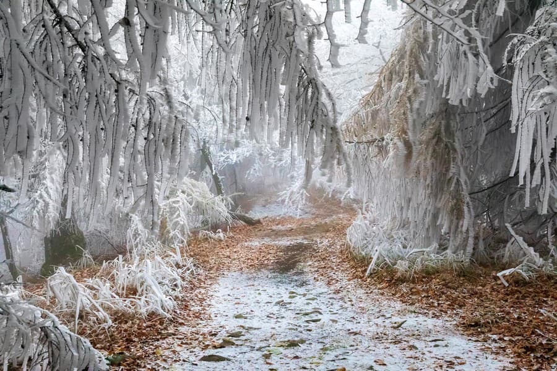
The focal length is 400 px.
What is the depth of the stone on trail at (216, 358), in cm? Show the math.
Opposite edges: (200, 359), (229, 358)
Actual size ~ 21.9 cm
Apparent size = sqrt((229 - 200)**2 + (359 - 358)**2) = 29 px
Depth = focal length * actual size / apparent size = 400 * 21.9 / 29 = 302.1 cm
